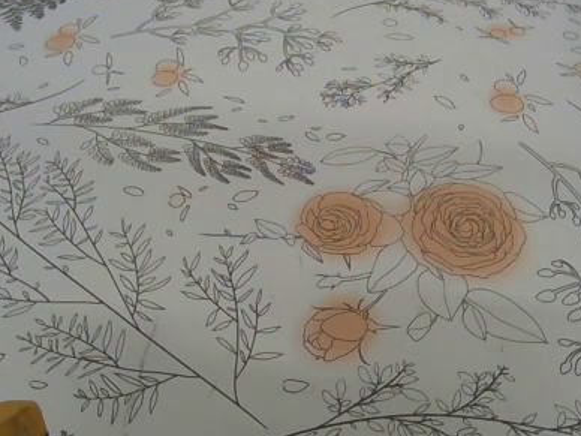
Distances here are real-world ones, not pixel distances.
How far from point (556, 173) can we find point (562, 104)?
0.037 metres

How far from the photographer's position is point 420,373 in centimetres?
16.4

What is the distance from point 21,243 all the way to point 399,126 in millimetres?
140

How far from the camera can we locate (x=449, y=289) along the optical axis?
0.179m

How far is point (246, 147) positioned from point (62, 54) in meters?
0.104

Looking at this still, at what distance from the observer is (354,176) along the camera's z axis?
0.210 m

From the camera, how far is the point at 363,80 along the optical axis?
0.789 feet

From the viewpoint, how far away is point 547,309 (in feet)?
0.569

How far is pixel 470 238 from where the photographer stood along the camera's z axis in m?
0.190

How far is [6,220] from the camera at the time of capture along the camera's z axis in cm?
20.6

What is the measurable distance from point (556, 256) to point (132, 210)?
0.142 meters

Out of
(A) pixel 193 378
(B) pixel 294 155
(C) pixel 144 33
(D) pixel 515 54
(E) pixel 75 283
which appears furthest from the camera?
(C) pixel 144 33

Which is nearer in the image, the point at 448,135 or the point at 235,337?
the point at 235,337

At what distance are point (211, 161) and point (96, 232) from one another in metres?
0.048

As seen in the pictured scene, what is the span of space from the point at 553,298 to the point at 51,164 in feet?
0.591

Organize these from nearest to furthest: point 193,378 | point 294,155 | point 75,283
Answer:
point 193,378 → point 75,283 → point 294,155

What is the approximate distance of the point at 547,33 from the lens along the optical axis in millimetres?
253

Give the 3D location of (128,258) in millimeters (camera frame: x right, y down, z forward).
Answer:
(-52, 13, 194)

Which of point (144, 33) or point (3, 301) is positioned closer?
point (3, 301)

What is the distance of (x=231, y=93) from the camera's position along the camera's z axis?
0.787 feet

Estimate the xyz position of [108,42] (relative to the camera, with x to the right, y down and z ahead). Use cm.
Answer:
(-8.1, -7.9, 26.6)

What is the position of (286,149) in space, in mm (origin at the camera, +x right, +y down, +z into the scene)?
(-1, -26, 219)

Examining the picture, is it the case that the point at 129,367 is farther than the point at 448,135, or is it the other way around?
the point at 448,135
